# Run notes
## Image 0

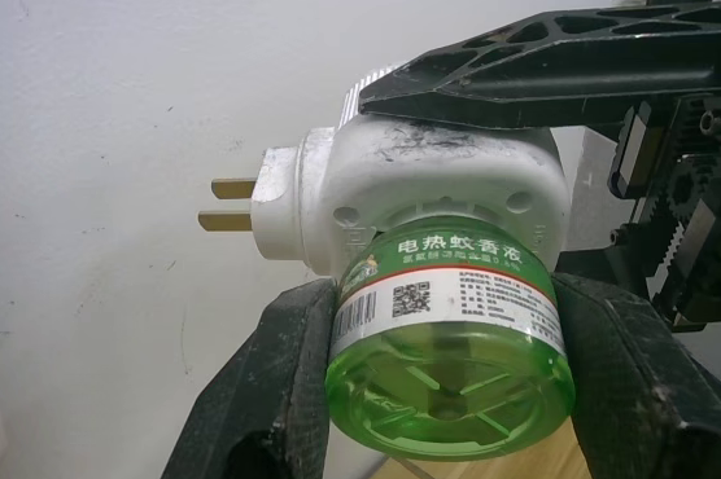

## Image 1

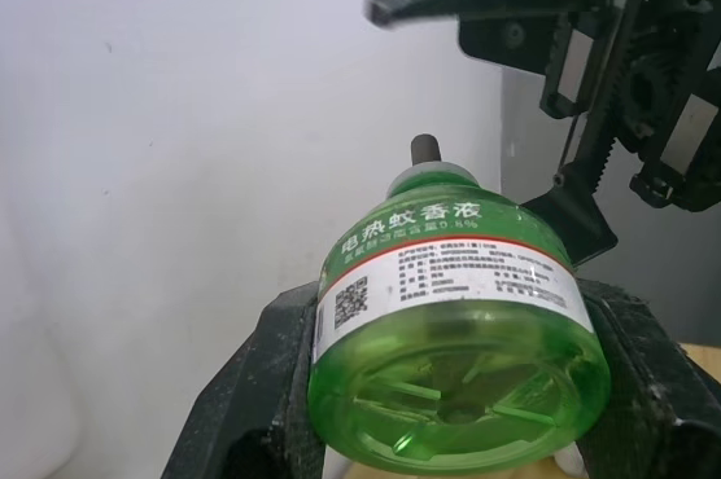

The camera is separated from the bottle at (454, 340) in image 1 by 0.060 m.
